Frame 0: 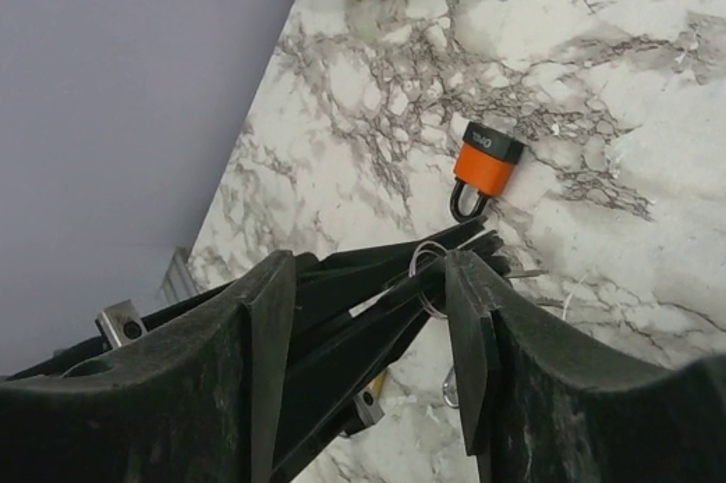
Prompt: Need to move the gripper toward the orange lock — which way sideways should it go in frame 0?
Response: right

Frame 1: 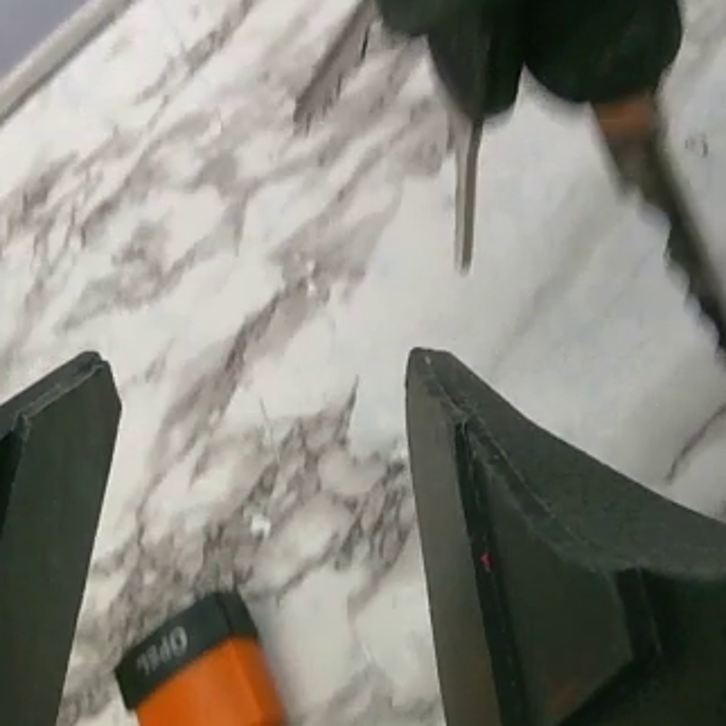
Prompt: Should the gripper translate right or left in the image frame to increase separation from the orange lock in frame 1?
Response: right

